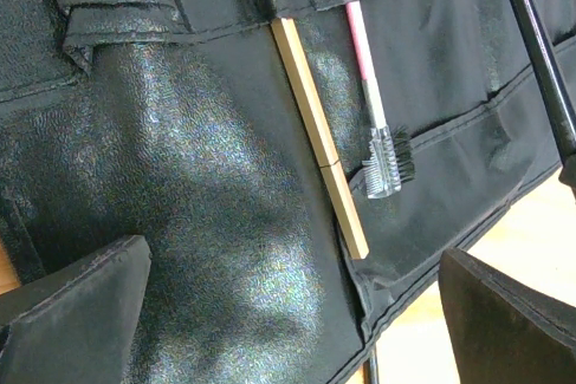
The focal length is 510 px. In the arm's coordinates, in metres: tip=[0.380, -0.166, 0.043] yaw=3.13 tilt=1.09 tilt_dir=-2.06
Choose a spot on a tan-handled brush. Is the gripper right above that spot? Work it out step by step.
Tan-handled brush: at (283, 26)
Going straight down, the gripper lands at: (234, 248)
Error right in the image ≈ 0.013 m
Error up in the image ≈ 0.076 m
Image right, in the arm's axes = (cos(yaw), sin(yaw)) = (cos(3.13), sin(3.13)) = (-1.000, 0.012)
Image up, in the arm's axes = (-sin(yaw), cos(yaw)) = (-0.012, -1.000)
Move = error right × image right + error up × image up = 0.013 × (-1.000, 0.012) + 0.076 × (-0.012, -1.000) = (-0.014, -0.076) m
Target = tip + move = (0.380, -0.166) + (-0.014, -0.076) = (0.366, -0.242) m
Length of the move = √((-0.014)² + (-0.076)²) = 0.077 m
Lined up (within 0.02 m)? 0.077 ≥ 0.02, so no
